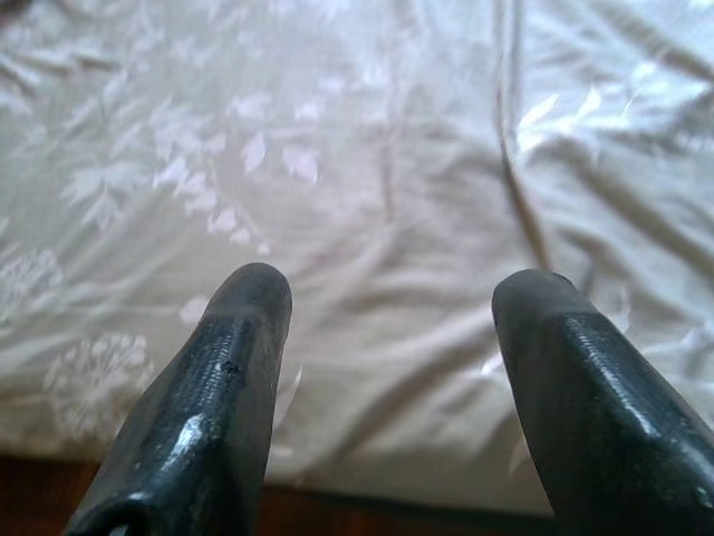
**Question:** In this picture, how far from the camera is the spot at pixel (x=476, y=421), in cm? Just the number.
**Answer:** 29.3

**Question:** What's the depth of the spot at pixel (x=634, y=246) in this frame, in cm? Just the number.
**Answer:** 32.7

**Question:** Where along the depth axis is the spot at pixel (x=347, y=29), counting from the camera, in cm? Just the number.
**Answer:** 44.9

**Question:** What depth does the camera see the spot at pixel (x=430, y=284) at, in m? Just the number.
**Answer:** 0.330

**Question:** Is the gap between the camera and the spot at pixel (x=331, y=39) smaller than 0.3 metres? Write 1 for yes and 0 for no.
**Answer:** 0

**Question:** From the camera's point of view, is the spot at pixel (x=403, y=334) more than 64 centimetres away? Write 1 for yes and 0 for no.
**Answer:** 0

